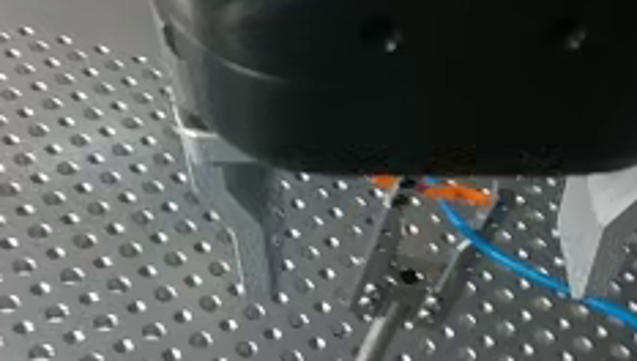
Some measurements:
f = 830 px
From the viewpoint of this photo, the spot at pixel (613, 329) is 41 cm away.
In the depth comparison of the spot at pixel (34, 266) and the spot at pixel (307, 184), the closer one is the spot at pixel (34, 266).
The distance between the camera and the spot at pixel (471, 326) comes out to 39 cm.
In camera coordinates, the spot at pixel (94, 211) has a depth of 40 cm.
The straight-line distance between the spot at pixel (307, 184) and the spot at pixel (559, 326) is 15 cm.
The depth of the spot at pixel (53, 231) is 38 cm.
